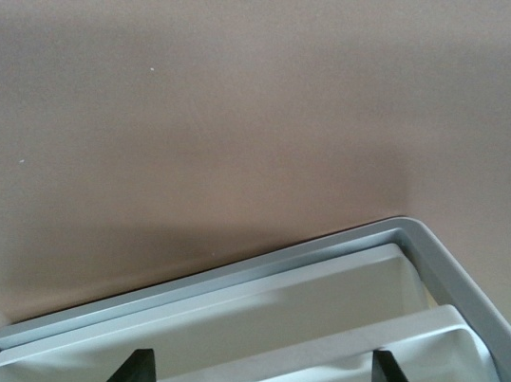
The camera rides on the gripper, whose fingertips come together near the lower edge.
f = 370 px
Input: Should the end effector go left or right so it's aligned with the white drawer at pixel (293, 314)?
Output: right
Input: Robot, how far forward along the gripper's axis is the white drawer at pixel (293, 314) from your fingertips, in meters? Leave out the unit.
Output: 0.050
